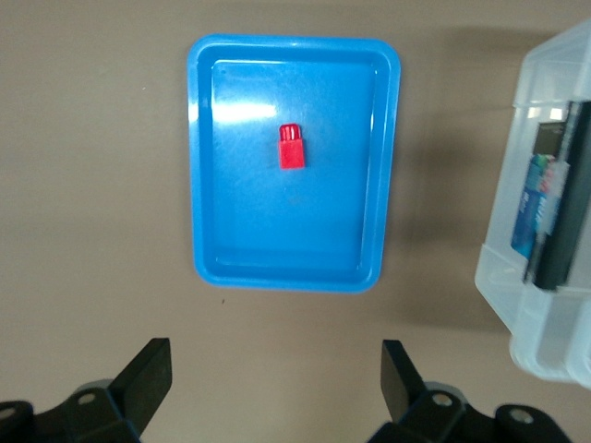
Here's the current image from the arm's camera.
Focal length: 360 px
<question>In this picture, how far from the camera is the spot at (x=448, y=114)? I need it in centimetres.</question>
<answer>47.2 cm.</answer>
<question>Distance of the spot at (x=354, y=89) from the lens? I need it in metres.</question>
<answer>0.467 m.</answer>
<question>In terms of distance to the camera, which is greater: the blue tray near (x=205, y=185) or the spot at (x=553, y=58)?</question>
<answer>The blue tray near (x=205, y=185).</answer>
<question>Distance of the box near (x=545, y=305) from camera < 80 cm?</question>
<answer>Yes.</answer>
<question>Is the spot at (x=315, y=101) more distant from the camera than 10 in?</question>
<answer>Yes.</answer>
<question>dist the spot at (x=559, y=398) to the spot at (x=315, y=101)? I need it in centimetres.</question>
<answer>61.3 cm.</answer>
